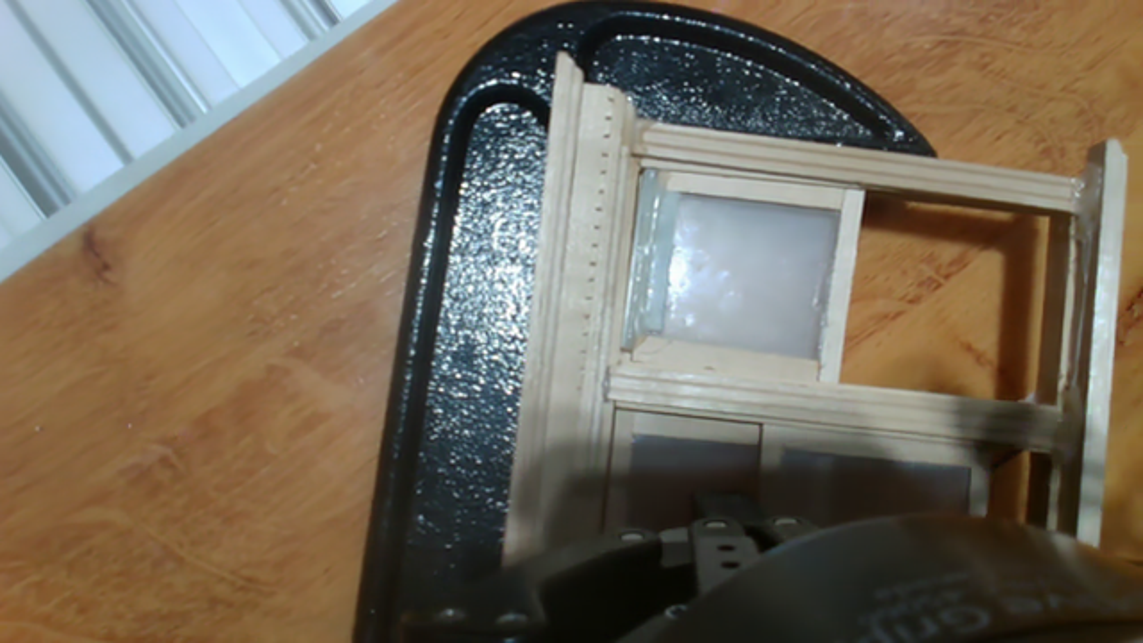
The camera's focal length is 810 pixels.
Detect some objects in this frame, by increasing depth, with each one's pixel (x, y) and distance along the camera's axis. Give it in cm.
- wooden miniature cabinet: [692, 286]; 21.4 cm
- black tray: [443, 477]; 22.0 cm

